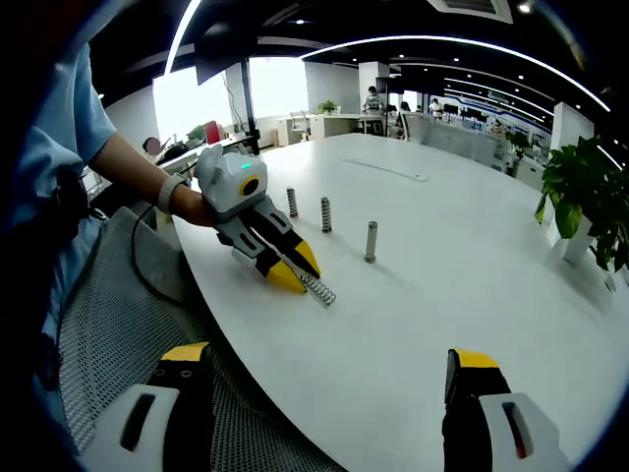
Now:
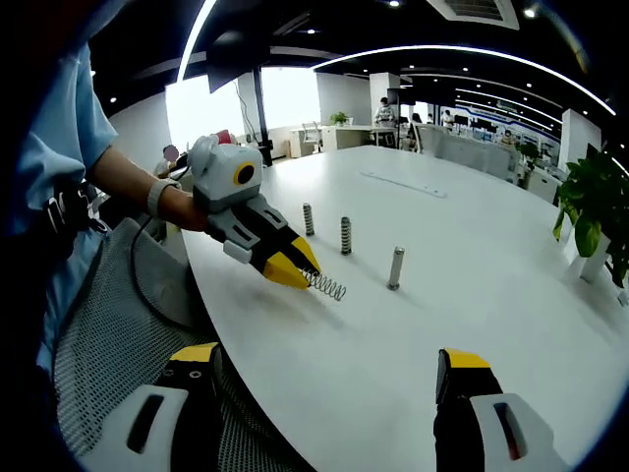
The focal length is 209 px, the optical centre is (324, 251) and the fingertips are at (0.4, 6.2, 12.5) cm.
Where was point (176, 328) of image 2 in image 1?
[171, 304]
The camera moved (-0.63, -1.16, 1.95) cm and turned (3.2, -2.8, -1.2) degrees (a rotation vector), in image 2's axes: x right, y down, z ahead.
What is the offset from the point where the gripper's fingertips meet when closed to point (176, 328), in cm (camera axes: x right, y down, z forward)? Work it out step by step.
Same point in image 1: (171, 304)
Lens distortion: too large to triangulate
Estimated depth ≈ 19.8 cm
Right of the camera ≈ -18.3 cm
Down from the camera ≈ 9.6 cm
Offset = (right, down, depth) − fingertips = (-18.3, 9.6, 19.8) − (0.4, 6.2, 12.5) = (-18.7, 3.4, 7.3) cm
Between the fingers? no
